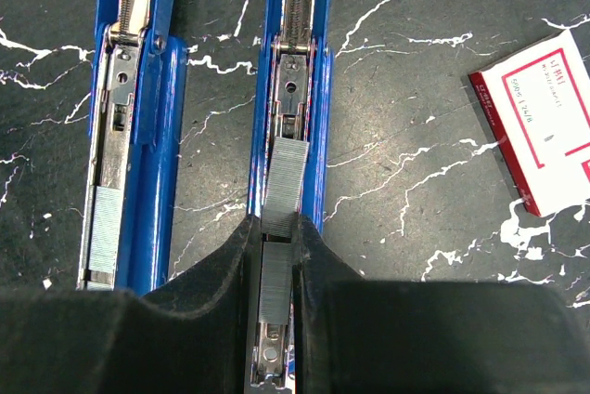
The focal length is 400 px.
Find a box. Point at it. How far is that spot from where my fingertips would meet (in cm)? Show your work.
Where the fingertips would meet: at (276, 222), depth ≈ 14.9 cm
Box: at (535, 92), depth ≈ 16.3 cm
Forward = object depth − fingertip depth = 16.3 − 14.9 = 1.4 cm
Right of the fingertips ≈ 10.5 cm
Down from the fingertips ≈ -5.1 cm
Total distance = √(forward² + right² + down²) = √(1.4² + 10.5² + (-5.1)²) = 11.8 cm
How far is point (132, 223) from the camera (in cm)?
17.1
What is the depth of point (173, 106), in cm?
17.6
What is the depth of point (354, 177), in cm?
18.3
